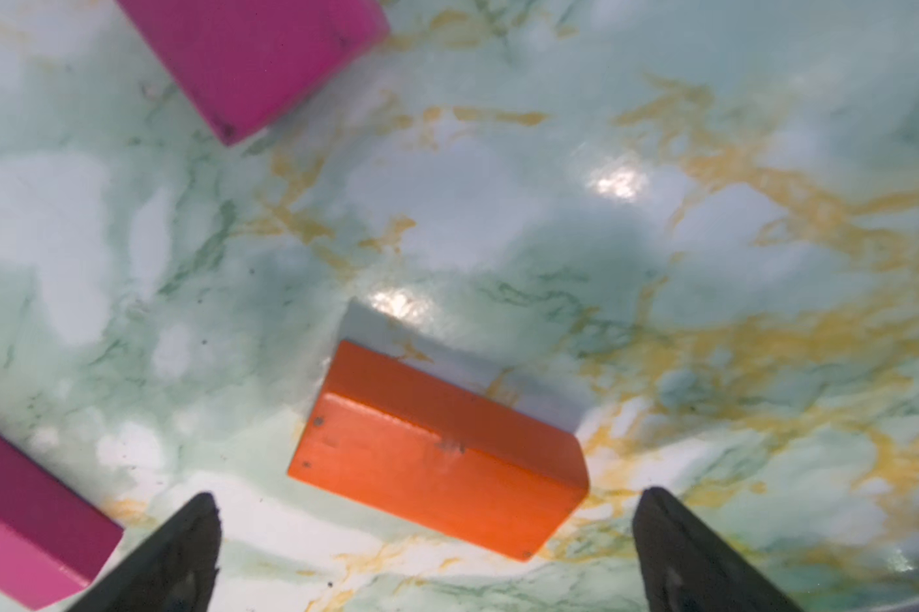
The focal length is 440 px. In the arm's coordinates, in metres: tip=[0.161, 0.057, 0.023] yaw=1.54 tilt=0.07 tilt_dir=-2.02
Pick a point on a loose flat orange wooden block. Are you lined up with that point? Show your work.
Loose flat orange wooden block: at (443, 448)
Where the gripper would land: (419, 502)
Error right in the image ≈ 0.004 m
Error up in the image ≈ 0.017 m
Image right, in the arm's axes = (cos(yaw), sin(yaw)) = (cos(1.54), sin(1.54)) = (0.031, 1.000)
Image up, in the arm's axes = (-sin(yaw), cos(yaw)) = (-1.000, 0.031)
Move = error right × image right + error up × image up = 0.004 × (0.031, 1.000) + 0.017 × (-1.000, 0.031) = (-0.017, 0.005) m
Target = tip + move = (0.161, 0.057) + (-0.017, 0.005) = (0.144, 0.062) m
Length of the move = √((-0.017)² + 0.005²) = 0.018 m
Lined up (within 0.02 m)? 0.018 < 0.02, so yes
